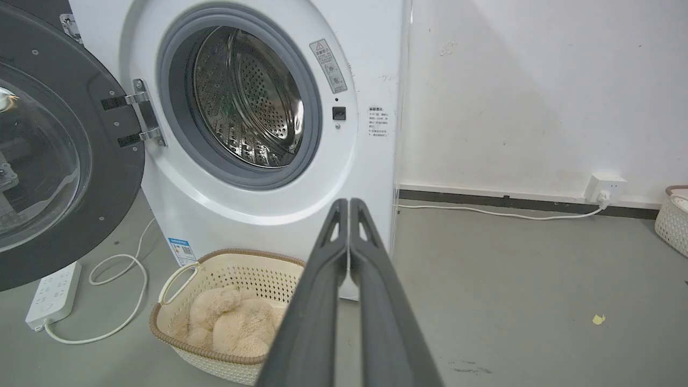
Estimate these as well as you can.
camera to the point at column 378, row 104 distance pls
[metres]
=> 0.399m
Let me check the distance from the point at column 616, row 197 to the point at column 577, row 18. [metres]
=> 0.585m
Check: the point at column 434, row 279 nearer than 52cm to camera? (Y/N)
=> N
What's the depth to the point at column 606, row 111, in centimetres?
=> 76.4cm
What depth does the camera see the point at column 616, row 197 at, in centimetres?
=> 84.0cm
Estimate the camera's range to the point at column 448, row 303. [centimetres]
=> 66.3cm
